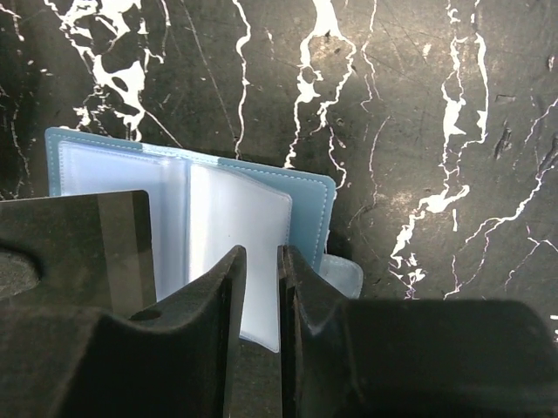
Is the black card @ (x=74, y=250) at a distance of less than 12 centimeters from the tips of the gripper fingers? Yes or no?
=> yes
